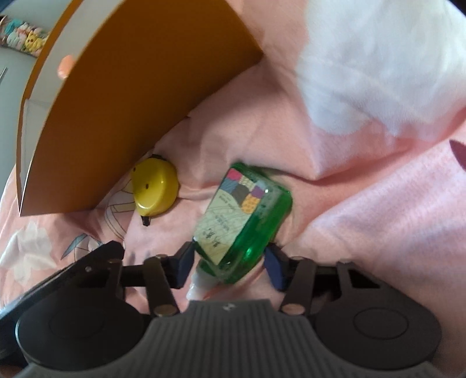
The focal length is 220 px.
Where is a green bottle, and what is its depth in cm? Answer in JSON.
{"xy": [245, 214], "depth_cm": 13.7}
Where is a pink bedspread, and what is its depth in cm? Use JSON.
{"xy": [351, 104], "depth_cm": 9.4}
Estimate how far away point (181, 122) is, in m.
0.189
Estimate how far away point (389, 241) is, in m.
0.082
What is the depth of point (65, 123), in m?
0.116
